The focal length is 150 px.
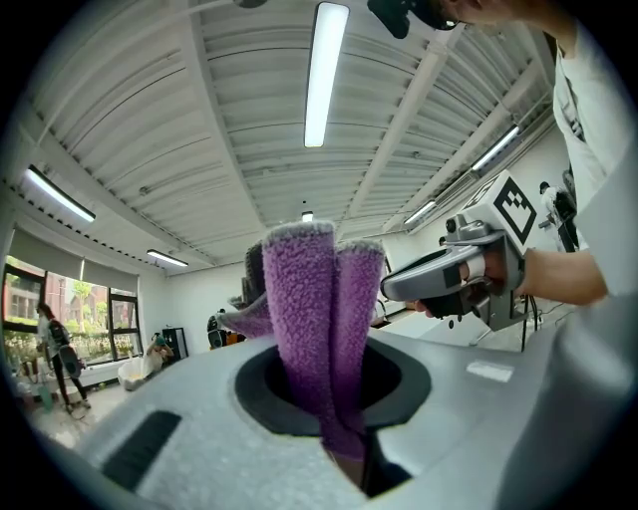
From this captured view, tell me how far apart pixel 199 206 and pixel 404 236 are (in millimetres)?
5657

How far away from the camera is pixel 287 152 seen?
1.675 metres

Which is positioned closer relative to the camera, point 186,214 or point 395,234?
point 186,214

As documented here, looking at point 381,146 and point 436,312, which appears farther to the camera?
point 381,146

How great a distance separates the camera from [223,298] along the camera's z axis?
3.792m

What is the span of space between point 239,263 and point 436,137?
5.450m

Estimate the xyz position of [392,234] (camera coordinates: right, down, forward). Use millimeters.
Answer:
(2336, -608, 4899)

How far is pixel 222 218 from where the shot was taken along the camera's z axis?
2.458m

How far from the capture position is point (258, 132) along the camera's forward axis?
131.0 cm

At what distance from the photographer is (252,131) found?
4.176 feet

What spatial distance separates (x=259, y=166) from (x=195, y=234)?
7.002 feet

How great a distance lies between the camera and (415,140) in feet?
5.935

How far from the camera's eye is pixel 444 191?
3.199 metres

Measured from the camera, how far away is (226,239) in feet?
10.358

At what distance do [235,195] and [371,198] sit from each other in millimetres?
2687

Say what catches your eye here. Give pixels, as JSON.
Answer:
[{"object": "purple cloth", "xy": [317, 329]}]

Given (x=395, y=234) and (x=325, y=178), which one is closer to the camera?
(x=325, y=178)

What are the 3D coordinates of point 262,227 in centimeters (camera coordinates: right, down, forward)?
(-121.2, -48.9, 283.9)
